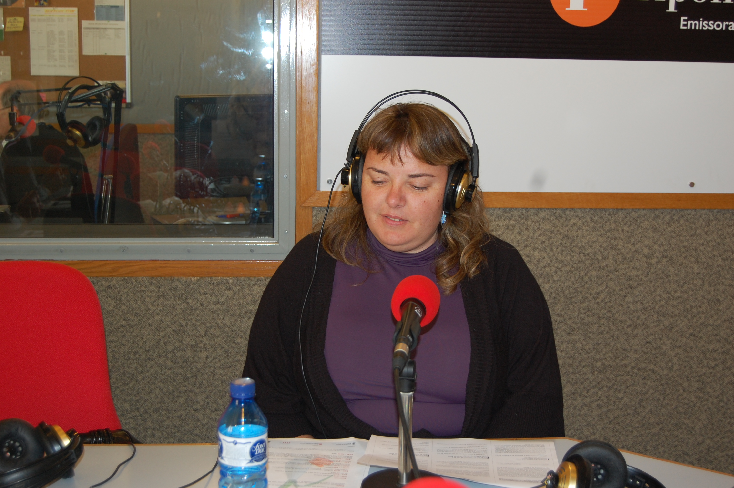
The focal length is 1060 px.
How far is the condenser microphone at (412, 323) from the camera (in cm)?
151.5
